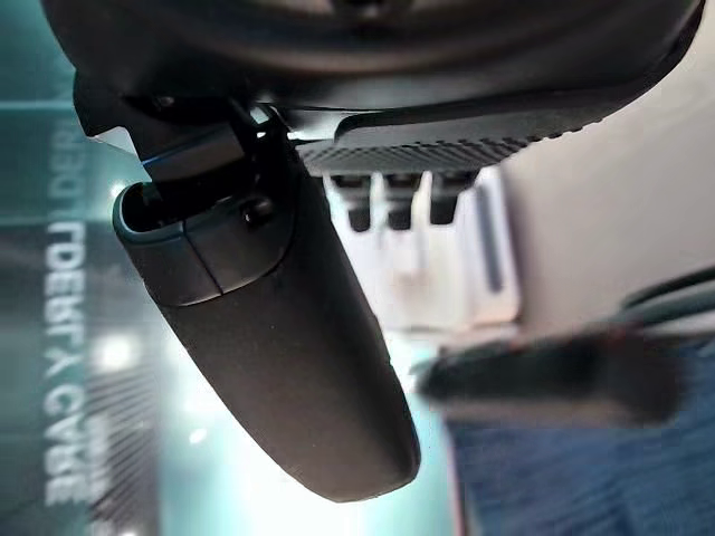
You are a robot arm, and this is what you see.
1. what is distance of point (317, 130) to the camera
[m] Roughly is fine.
0.06 m.
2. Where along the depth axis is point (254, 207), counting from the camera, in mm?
Looks like 56 mm.
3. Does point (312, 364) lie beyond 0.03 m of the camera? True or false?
true
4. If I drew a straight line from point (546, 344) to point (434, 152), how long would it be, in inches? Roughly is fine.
Approximately 3 in.
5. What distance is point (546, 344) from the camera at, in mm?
Maybe 117 mm.
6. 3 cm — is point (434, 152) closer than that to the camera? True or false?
false
